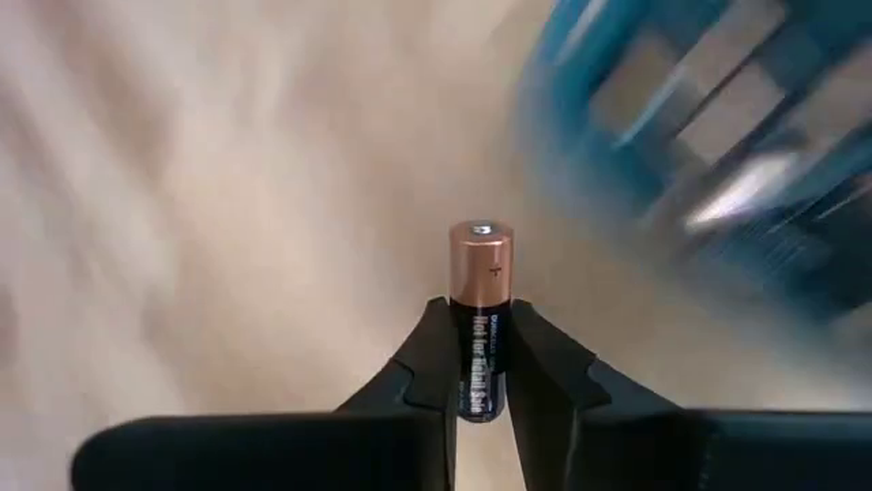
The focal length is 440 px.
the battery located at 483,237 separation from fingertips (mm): 30
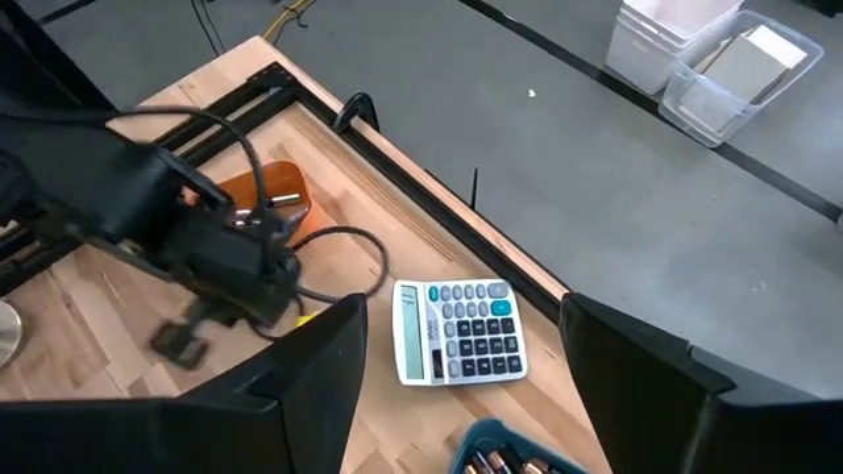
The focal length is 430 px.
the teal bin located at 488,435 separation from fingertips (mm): 375
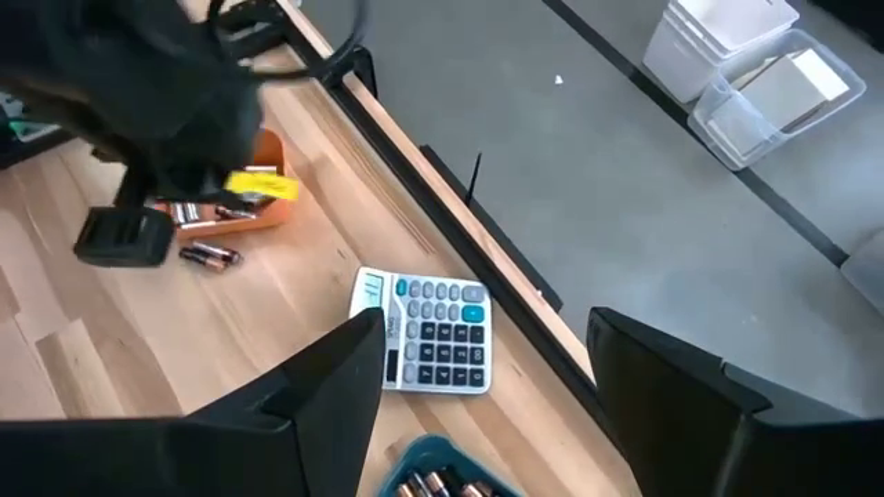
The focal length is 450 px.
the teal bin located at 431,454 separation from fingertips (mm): 355
